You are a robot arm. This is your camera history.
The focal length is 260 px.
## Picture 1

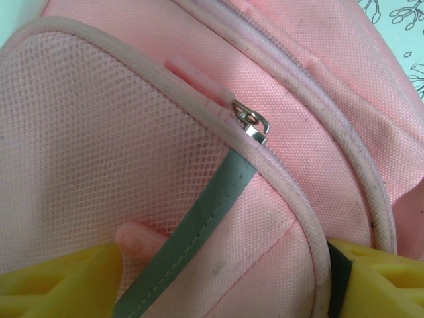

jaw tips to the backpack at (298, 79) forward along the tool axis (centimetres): 2.0
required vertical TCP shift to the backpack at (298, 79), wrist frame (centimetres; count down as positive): -5.8
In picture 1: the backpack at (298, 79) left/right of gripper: right
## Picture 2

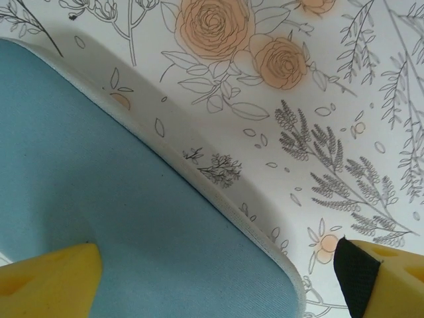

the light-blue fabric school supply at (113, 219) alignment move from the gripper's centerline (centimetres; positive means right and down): (-4.1, -0.8)
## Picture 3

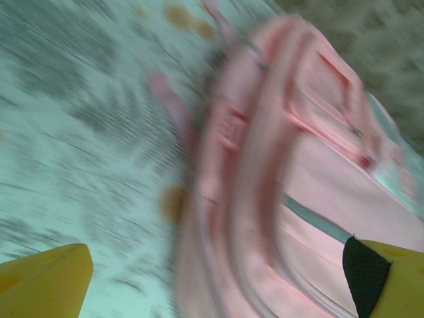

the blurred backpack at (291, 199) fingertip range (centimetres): 14.0
